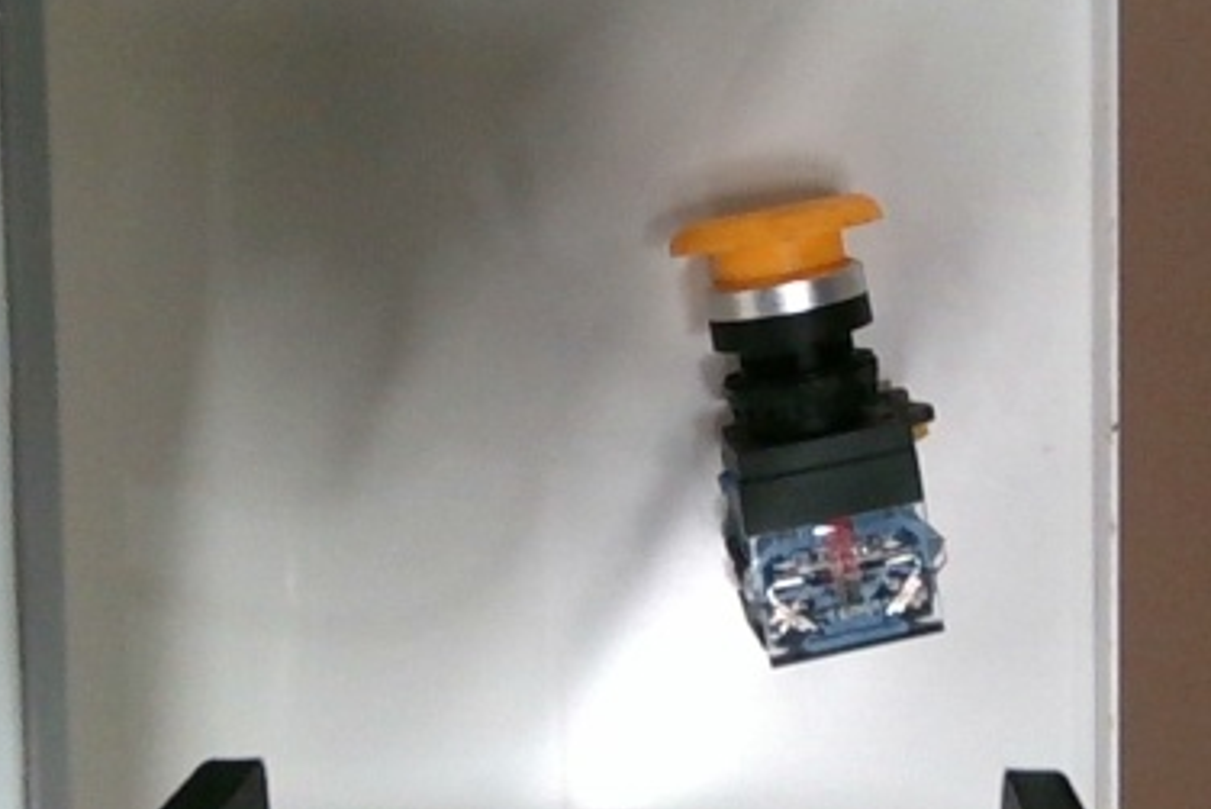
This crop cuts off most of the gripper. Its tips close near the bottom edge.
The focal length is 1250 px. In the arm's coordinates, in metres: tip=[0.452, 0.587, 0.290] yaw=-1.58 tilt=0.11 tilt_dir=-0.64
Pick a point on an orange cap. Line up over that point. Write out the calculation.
Orange cap: at (768, 246)
Spot straight below the gripper: (644, 636)
Gap right in the picture ≈ 0.023 m
Gap up in the picture ≈ 0.075 m
Picture right, in the arm's axes = (cos(yaw), sin(yaw)) = (cos(-1.58), sin(-1.58)) = (-0.009, -1.000)
Picture up, in the arm's axes = (-sin(yaw), cos(yaw)) = (1.000, -0.009)
Move = gap right * picture right + gap up * picture up = 0.023 * (-0.009, -1.000) + 0.075 * (1.000, -0.009) = (0.075, -0.024) m
Goal = tip + move = (0.452, 0.587) + (0.075, -0.024) = (0.527, 0.563) m
Length of the move = sqrt(0.075^2 + (-0.024)^2) = 0.079 m
Lined up to begin with (within 0.02 m)? 0.079 >= 0.02, so no
